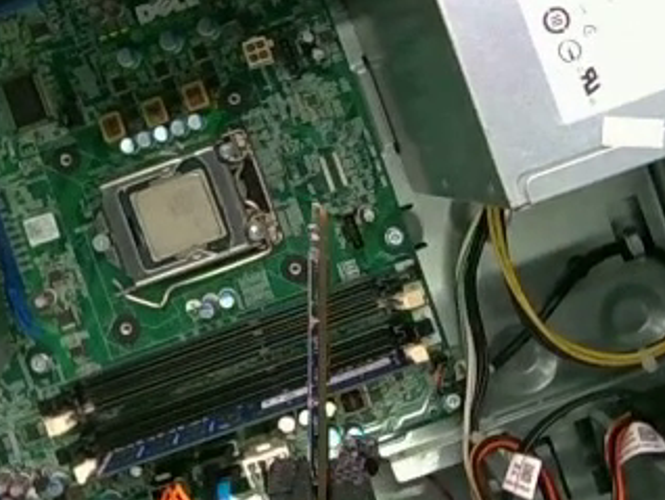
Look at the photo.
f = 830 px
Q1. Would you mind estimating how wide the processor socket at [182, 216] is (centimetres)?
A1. 4.5 centimetres

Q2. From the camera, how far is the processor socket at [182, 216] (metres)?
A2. 0.340 metres

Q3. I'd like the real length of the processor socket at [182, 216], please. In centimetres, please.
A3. 6.7 centimetres

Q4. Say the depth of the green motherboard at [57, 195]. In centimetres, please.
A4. 34.7 centimetres

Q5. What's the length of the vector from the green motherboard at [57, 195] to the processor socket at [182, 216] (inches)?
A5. 2.1 inches

